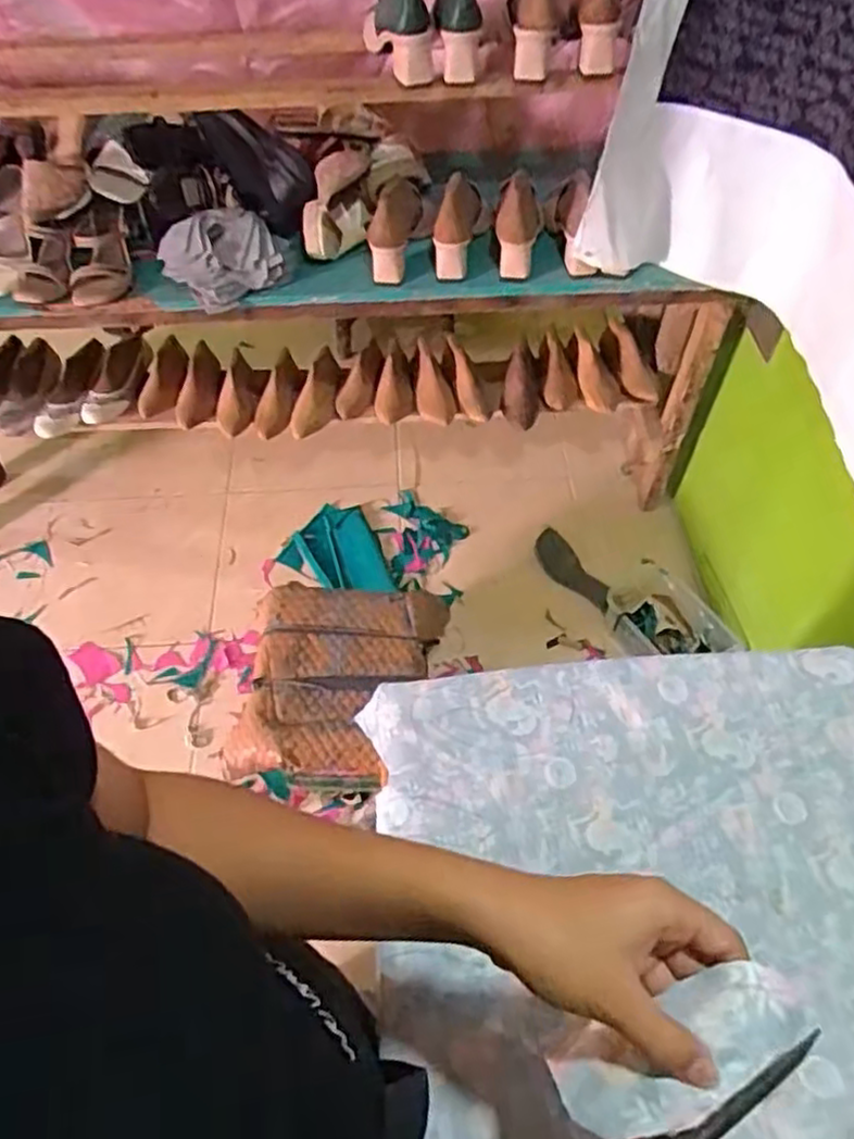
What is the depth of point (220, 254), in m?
1.153
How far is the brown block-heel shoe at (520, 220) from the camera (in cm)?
117.5
